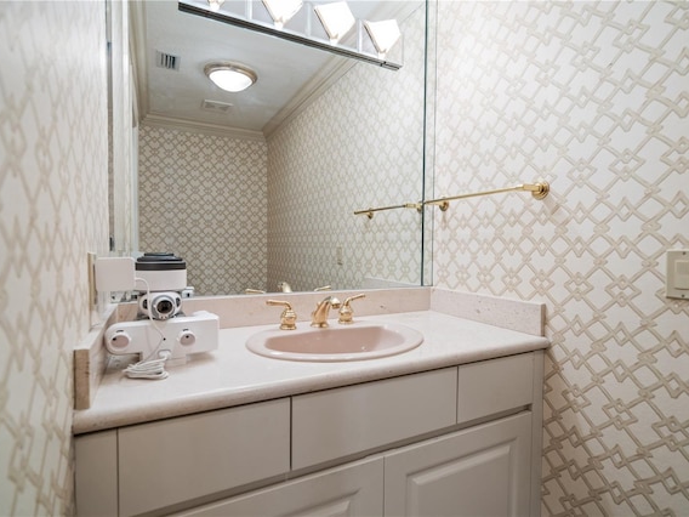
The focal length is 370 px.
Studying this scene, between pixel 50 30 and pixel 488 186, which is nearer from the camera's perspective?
pixel 50 30

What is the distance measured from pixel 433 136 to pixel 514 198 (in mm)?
538

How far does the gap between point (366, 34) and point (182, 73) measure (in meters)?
0.78

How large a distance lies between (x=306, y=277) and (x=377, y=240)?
365 millimetres

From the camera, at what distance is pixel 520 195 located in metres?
1.17

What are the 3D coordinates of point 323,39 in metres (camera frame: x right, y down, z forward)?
(-0.08, -0.86, 1.44)

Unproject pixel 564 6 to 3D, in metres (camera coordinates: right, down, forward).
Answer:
(0.64, -0.73, 1.03)

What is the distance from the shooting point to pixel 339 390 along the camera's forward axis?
2.65 ft

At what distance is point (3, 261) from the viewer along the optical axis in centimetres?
35

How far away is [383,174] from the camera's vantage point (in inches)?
62.8

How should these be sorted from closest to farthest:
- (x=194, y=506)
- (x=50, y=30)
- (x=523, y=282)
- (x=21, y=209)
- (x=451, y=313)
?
(x=21, y=209), (x=50, y=30), (x=194, y=506), (x=523, y=282), (x=451, y=313)

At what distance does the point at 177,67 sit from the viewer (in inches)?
48.5

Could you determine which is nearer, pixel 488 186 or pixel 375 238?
pixel 488 186

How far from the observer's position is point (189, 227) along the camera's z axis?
123cm

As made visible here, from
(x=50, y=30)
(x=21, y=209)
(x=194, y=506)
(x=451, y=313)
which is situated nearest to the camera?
(x=21, y=209)

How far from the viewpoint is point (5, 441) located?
34cm

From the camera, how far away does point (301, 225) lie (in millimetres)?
1406

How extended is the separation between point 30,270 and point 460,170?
134cm

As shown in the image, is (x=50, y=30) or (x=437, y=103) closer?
(x=50, y=30)

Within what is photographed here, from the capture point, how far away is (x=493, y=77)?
127 centimetres

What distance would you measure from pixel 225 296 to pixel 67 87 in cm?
79

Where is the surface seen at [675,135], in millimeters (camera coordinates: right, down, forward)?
(750, -279, 796)

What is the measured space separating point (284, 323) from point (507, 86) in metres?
1.09
